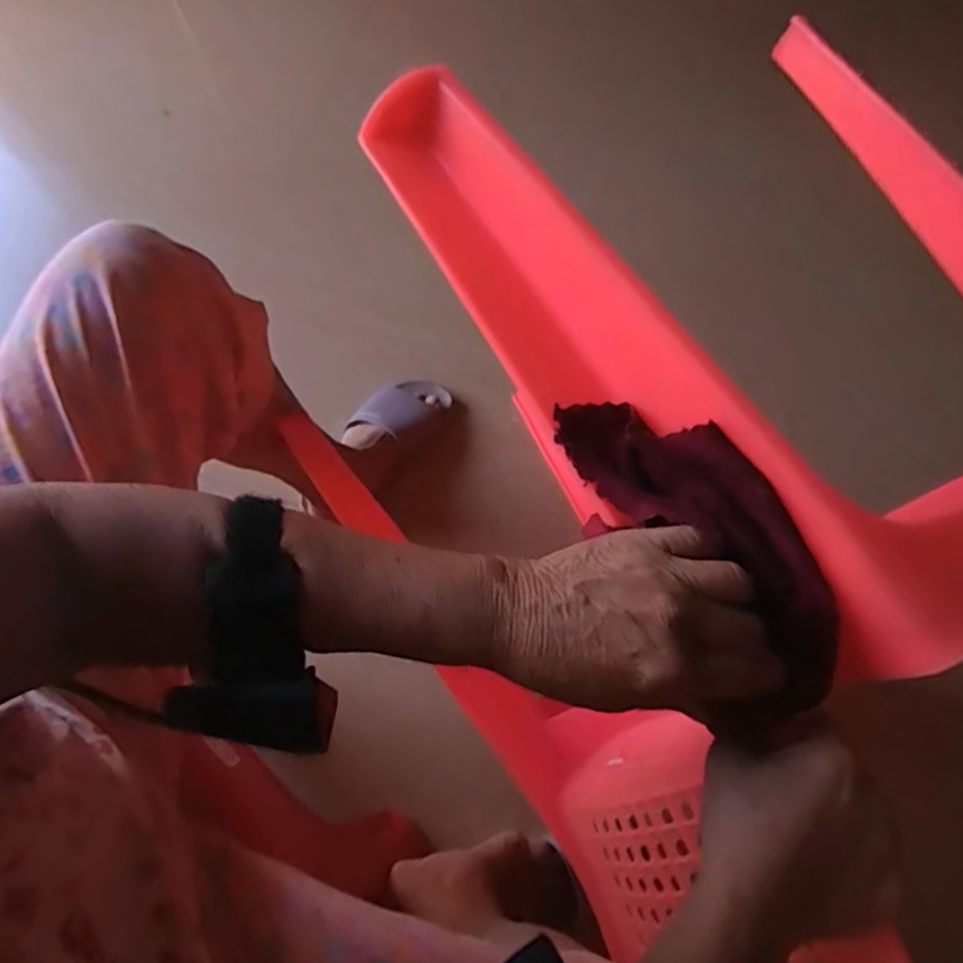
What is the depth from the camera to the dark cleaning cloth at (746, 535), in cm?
33.1
